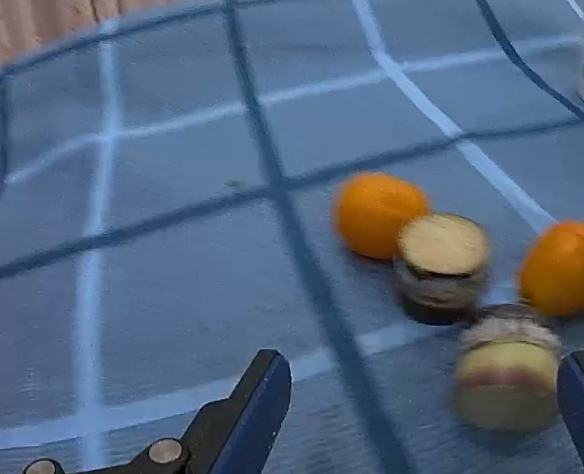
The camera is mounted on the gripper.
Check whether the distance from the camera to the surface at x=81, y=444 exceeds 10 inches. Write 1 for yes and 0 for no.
0

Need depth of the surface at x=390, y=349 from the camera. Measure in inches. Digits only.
6.5

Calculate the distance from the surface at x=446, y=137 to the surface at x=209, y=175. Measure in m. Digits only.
0.137

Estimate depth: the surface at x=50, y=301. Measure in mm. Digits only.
211

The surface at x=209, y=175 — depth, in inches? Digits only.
10.3

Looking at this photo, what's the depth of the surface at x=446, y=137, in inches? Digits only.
10.0

